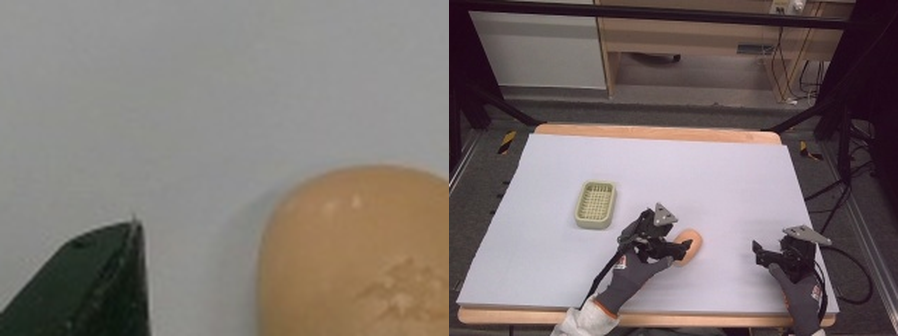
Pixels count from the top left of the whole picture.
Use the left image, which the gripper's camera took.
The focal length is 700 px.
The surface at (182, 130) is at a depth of 18.6 cm.
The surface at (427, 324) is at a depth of 12.8 cm.
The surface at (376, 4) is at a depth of 21.5 cm.
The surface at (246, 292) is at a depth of 15.9 cm.
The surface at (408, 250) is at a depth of 13.8 cm.
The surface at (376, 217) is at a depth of 14.4 cm.
